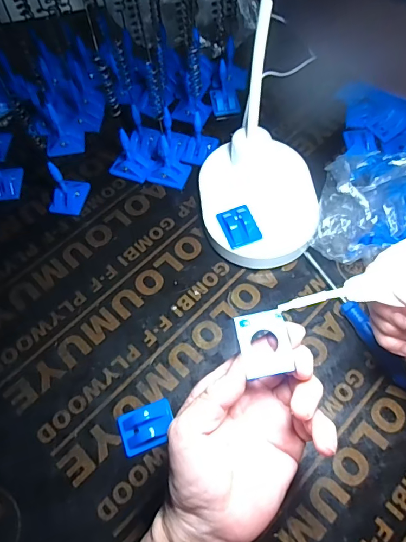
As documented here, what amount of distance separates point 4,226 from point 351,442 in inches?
16.38

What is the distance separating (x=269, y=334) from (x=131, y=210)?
26.2 cm

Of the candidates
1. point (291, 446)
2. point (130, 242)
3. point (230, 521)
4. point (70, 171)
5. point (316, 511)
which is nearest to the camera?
point (230, 521)

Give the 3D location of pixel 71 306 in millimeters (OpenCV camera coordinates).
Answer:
(-129, 35, 418)

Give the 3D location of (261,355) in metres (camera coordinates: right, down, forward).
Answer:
(0.037, 0.054, 0.260)

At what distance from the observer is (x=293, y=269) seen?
41.8cm

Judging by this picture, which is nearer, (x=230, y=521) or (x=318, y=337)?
(x=230, y=521)

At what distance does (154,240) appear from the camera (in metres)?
0.449

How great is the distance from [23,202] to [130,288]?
0.581 feet

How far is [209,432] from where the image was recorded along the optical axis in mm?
248

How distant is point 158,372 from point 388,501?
216 mm

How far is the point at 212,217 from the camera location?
426mm

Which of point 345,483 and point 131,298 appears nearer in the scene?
point 345,483

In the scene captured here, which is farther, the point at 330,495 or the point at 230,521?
the point at 330,495

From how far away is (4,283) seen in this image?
17.25 inches

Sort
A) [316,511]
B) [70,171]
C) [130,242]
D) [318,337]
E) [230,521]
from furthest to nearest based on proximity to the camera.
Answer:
[70,171], [130,242], [318,337], [316,511], [230,521]

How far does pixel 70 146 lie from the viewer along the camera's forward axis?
514mm

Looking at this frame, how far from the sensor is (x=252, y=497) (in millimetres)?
248

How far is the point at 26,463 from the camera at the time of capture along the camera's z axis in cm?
35.0

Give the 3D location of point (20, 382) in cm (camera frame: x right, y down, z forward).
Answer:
(-16.4, 10.1, 38.5)

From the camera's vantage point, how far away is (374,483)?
1.048ft

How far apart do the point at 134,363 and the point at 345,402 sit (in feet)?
0.627

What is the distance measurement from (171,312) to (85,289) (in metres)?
0.092
